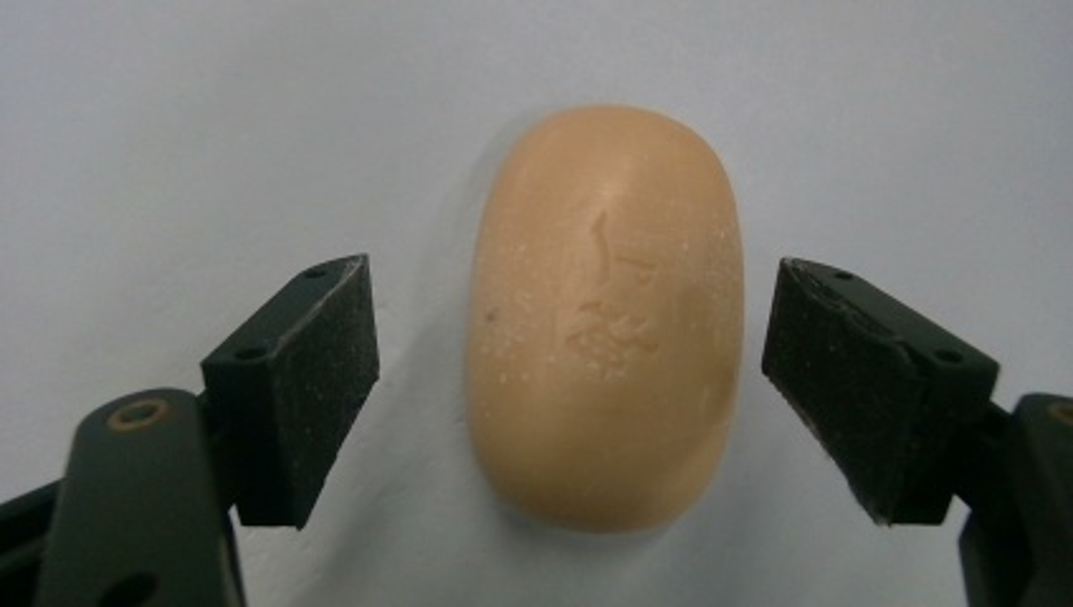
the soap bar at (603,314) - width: 5.5 centimetres
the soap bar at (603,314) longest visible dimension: 8.9 centimetres
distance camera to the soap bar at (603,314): 10.5 centimetres
